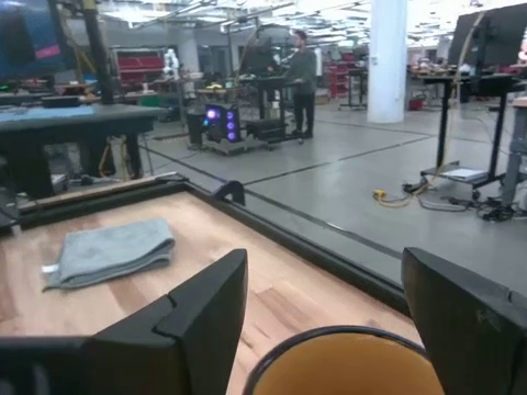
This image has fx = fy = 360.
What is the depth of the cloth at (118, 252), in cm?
49.8
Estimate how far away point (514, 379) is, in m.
0.061
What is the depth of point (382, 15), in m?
5.138
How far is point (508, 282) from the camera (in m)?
1.859
